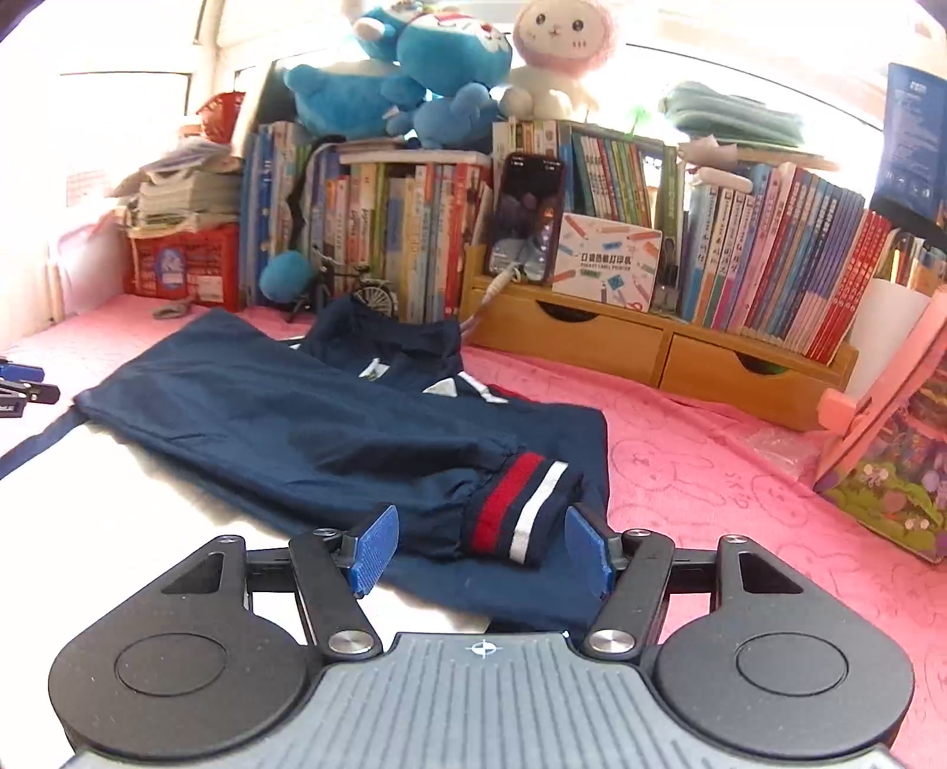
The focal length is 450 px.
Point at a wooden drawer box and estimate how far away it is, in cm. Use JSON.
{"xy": [518, 324], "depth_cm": 50.3}
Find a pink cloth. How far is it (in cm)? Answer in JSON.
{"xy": [685, 471], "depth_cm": 34.9}
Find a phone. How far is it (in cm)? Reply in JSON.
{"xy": [527, 217], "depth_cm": 49.4}
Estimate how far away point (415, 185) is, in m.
0.514
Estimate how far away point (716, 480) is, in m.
0.341
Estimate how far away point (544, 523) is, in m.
0.233
